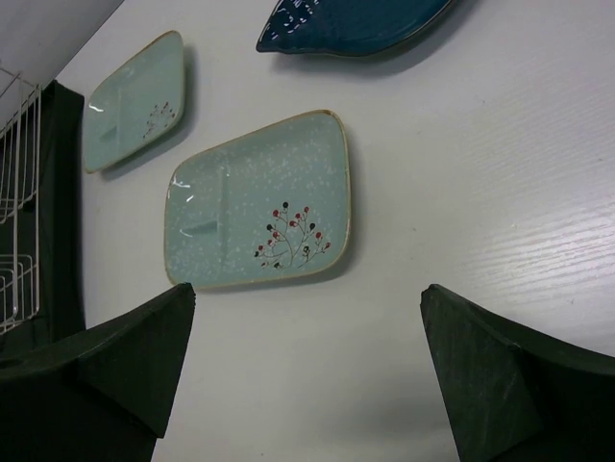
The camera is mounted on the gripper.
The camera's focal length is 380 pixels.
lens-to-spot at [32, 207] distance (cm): 51.5
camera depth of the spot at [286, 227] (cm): 33.3
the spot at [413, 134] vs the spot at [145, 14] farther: spot at [145, 14]
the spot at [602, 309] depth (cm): 20.1
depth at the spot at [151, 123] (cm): 46.8
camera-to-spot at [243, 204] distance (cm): 36.7
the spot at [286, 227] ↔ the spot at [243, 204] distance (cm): 6.0
